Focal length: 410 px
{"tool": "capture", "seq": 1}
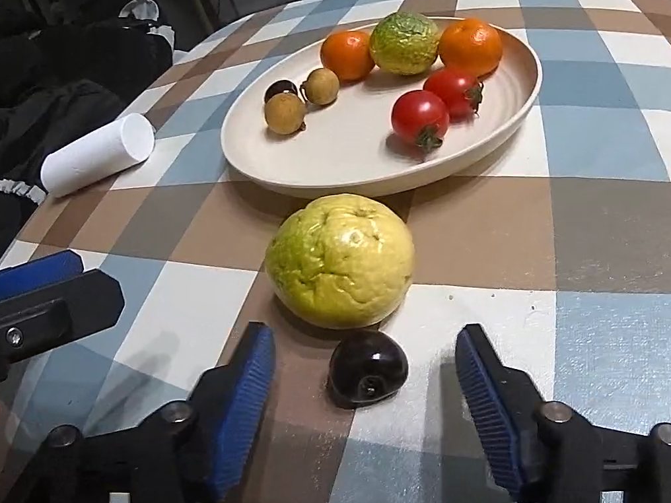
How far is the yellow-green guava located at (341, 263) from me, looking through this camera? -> 132 millimetres.
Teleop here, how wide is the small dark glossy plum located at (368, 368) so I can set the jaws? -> 27 millimetres.
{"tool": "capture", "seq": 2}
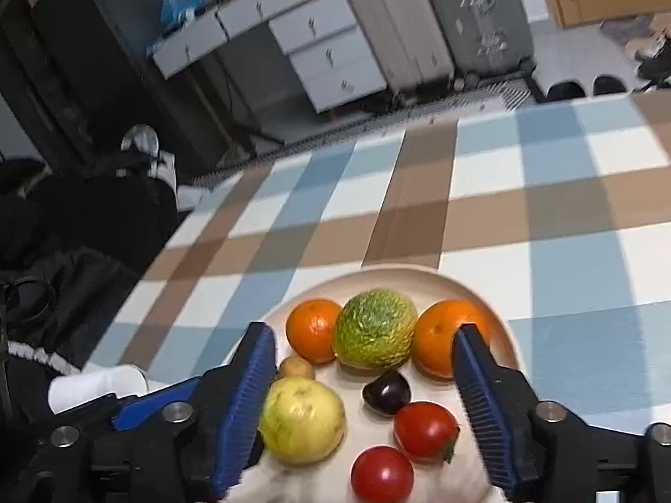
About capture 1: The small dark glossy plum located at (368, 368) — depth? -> 127 millimetres.
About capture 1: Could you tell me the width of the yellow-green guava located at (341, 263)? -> 51 millimetres.
